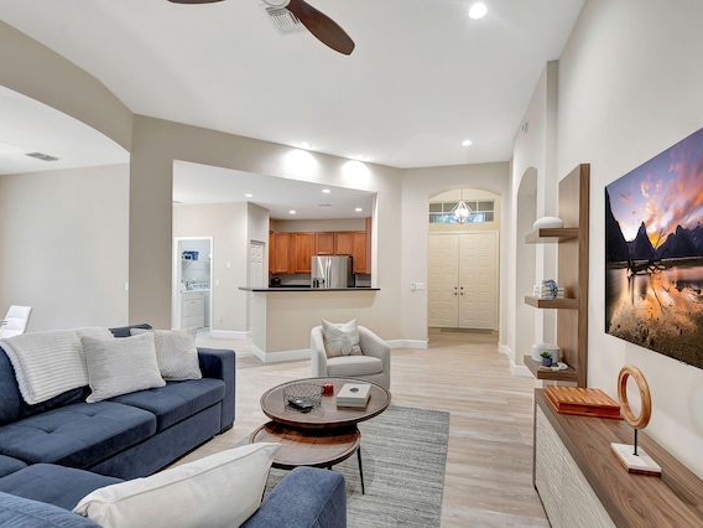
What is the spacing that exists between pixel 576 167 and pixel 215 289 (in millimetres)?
6384

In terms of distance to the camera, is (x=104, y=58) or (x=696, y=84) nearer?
(x=696, y=84)

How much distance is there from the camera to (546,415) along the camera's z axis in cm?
185

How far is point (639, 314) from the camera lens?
4.88 feet

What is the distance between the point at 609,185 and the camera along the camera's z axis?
1.80m

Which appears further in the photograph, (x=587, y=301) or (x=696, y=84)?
(x=587, y=301)

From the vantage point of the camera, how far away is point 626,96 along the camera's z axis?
1.70m

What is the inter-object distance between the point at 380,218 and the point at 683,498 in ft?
16.8

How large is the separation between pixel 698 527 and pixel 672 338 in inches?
22.9

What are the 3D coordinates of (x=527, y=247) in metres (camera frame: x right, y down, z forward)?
(2.42, -0.23, 4.85)

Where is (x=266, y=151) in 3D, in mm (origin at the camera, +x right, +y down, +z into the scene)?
(-1143, -1519, 4906)

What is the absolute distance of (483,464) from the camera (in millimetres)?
2457

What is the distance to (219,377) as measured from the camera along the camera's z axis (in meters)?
2.97

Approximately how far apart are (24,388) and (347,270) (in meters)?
6.18

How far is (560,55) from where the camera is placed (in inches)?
111

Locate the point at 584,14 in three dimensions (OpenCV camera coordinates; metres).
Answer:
(1.52, -1.62, 2.29)

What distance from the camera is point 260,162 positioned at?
4865mm

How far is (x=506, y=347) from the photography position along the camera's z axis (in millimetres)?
5534

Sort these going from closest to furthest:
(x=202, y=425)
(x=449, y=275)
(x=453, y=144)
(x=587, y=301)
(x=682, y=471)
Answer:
(x=682, y=471) → (x=587, y=301) → (x=202, y=425) → (x=453, y=144) → (x=449, y=275)

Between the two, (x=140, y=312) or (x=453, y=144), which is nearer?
(x=140, y=312)

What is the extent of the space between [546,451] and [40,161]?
5862 mm

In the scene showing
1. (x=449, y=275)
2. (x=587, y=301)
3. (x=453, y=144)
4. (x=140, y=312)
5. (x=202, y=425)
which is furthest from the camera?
(x=449, y=275)

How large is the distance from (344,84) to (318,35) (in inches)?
51.6
